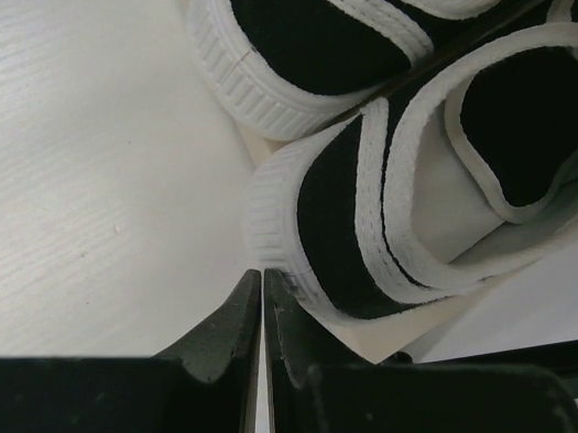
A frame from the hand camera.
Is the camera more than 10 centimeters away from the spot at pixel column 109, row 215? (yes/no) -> yes
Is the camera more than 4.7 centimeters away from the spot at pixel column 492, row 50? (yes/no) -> yes
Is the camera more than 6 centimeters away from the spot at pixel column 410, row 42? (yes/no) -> yes
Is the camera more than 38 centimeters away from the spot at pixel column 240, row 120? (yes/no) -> no
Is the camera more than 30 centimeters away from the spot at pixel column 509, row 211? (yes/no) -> no
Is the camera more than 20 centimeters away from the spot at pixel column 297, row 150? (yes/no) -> no
